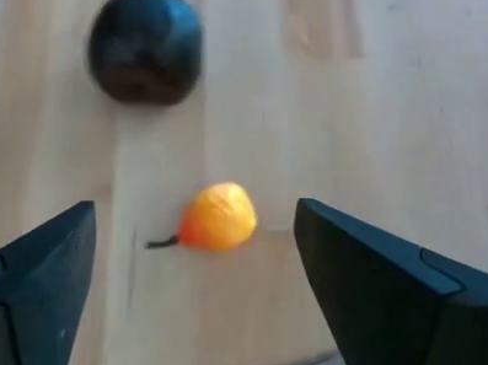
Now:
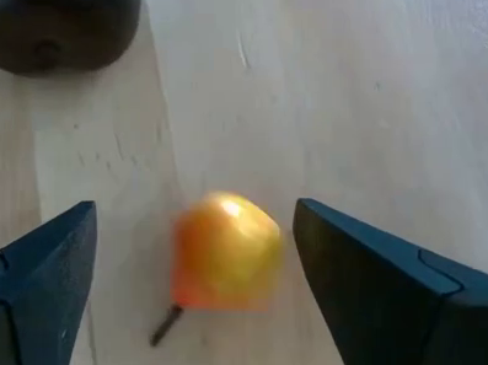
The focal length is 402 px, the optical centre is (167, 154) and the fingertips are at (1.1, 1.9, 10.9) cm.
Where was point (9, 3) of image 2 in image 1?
[126, 61]
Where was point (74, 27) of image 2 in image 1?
[158, 80]
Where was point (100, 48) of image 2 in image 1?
[169, 93]
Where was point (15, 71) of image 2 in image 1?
[120, 100]
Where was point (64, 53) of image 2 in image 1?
[147, 93]
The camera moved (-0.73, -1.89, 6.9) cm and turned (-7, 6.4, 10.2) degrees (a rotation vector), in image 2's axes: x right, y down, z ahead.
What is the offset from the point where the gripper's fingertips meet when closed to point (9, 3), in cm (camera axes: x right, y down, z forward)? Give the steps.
Same point in image 1: (126, 61)
Lens distortion: small
With the camera's turn undone = (126, 61) rotated by (7, -6.4, -10.2) degrees = (56, 19)
Shift in x = 56 - 9 = 47 px
Pixels from centre = 56 - 167 = -111 px
Depth = (focal length * move right - pixels from centre * move ahead) / shift = (402 * (-0.73) - (-111) * 6.9) / 47 = (-293.46 - (-765.9)) / 47 = 472.44 / 47 = 10.1 cm
Right of the camera = (x - centre x) * depth / focal length = (9 - 167) * 10.1 / 402 = -4.0 cm
Down from the camera = (y - centre y) * depth / focal length = (3 - 154) * 10.1 / 402 = -3.8 cm
Offset = (right, down, depth) - fingertips = (-4.0, -3.8, 10.1) - (1.1, 1.9, 10.9) = (-5.1, -5.7, -0.8) cm
Would the fingertips close on that exact spot? no
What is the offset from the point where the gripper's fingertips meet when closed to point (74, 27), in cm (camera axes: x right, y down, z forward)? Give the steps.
Same point in image 1: (158, 80)
Lens distortion: small
With the camera's turn undone = (158, 80) rotated by (7, -6.4, -10.2) degrees = (94, 34)
Shift in x = 94 - 74 = 20 px
Pixels from centre = 94 - 167 = -73 px
Depth = (focal length * move right - pixels from centre * move ahead) / shift = (402 * (-0.73) - (-73) * 6.9) / 20 = (-293.46 - (-503.7)) / 20 = 210.24 / 20 = 10.5 cm
Right of the camera = (x - centre x) * depth / focal length = (74 - 167) * 10.5 / 402 = -2.4 cm
Down from the camera = (y - centre y) * depth / focal length = (27 - 154) * 10.5 / 402 = -3.3 cm
Offset = (right, down, depth) - fingertips = (-2.4, -3.3, 10.5) - (1.1, 1.9, 10.9) = (-3.5, -5.2, -0.4) cm
Would the fingertips close on that exact spot? no
